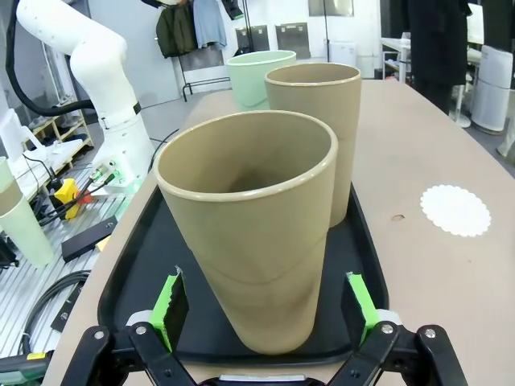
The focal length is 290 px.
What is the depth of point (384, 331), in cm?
8.7
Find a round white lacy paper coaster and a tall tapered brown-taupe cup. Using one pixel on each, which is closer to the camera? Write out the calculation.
Round white lacy paper coaster: at (453, 208), depth ≈ 29.9 cm
Tall tapered brown-taupe cup: at (245, 180), depth ≈ 18.2 cm
Comparison: 18.2 < 29.9
Closer to the camera: tall tapered brown-taupe cup
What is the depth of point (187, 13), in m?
3.083
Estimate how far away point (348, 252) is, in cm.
27.3
